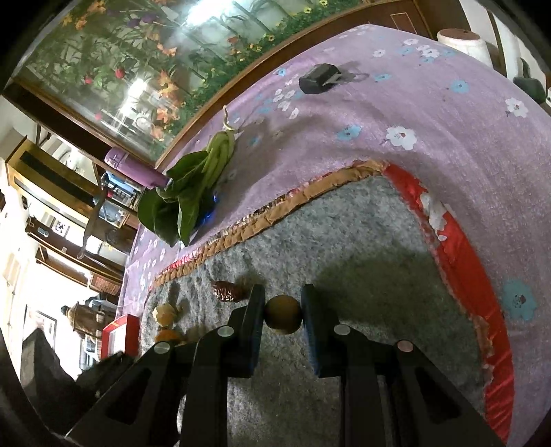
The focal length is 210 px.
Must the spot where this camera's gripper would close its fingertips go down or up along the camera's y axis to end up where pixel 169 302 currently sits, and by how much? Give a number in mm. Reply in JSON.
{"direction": "down", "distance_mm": 45}

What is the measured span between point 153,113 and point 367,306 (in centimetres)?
153.7

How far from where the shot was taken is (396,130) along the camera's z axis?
0.134 meters

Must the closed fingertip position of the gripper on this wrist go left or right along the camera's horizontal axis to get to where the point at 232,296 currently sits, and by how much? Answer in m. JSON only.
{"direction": "left", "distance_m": 0.038}

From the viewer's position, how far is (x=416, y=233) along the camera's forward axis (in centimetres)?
9.2

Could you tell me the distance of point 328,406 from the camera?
0.085 meters

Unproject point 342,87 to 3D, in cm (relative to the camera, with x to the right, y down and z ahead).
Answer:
(7.6, -18.5, 20.7)

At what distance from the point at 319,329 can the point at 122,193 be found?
2121mm

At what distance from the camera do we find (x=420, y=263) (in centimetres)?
8.8

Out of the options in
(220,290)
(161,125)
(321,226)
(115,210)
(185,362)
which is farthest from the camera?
(115,210)

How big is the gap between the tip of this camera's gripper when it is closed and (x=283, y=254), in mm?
31

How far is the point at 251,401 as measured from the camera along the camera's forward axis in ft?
0.372

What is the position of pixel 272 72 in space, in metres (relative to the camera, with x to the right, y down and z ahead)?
(-0.021, -0.397, 0.400)

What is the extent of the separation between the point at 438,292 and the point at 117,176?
194.1cm

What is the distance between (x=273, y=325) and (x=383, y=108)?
19.6cm

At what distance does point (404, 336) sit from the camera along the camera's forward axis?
8.0cm

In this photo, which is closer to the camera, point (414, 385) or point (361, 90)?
point (414, 385)

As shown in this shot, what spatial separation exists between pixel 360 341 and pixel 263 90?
0.474 metres

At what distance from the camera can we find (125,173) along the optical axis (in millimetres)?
491

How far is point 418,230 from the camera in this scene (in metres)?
0.091

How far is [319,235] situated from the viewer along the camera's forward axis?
0.446ft

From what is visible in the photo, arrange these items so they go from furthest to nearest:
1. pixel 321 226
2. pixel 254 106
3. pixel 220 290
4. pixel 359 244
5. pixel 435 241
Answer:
pixel 254 106 > pixel 220 290 > pixel 321 226 > pixel 359 244 > pixel 435 241

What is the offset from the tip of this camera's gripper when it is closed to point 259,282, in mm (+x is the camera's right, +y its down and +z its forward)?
(-17, -2, 26)

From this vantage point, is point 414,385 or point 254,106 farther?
point 254,106

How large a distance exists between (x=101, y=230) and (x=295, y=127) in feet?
4.190

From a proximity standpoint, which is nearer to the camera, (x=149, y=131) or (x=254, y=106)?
(x=254, y=106)

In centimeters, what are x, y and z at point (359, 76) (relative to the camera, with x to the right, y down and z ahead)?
(9.8, -20.0, 19.5)
